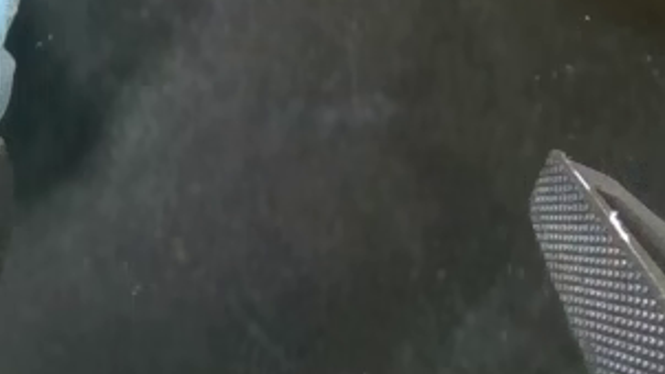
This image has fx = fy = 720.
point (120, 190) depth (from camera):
26cm
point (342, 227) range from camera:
24cm
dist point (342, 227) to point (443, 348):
5cm
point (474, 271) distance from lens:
23cm
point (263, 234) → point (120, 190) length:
6cm
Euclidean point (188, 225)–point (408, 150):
8cm
